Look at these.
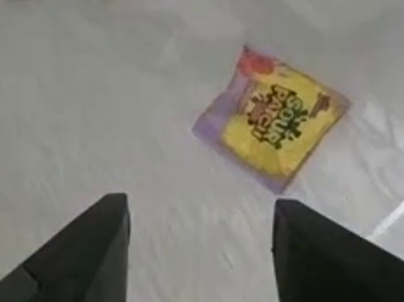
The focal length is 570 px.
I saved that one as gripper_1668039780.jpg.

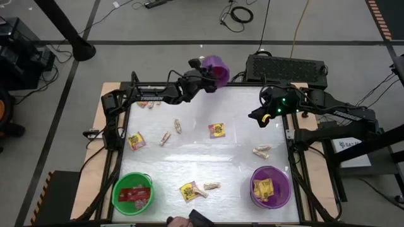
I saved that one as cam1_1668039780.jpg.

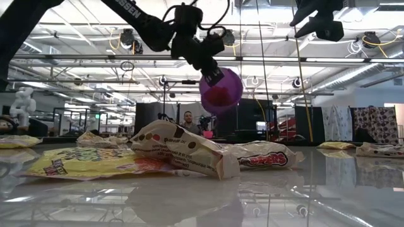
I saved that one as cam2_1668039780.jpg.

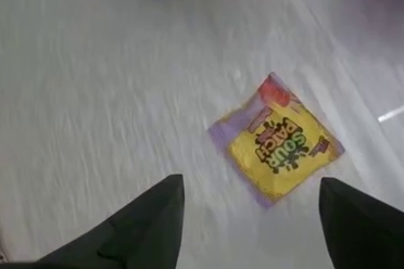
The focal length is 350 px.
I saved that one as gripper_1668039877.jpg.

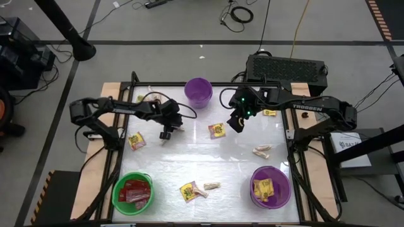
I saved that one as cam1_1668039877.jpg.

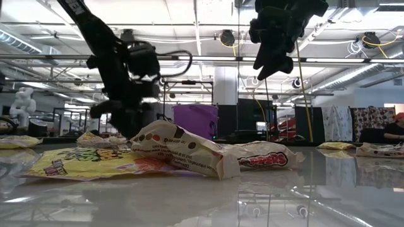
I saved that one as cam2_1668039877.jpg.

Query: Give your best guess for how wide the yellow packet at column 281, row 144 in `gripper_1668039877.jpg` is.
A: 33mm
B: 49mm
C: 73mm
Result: C
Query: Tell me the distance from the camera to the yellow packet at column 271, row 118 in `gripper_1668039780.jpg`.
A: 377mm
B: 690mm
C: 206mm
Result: A
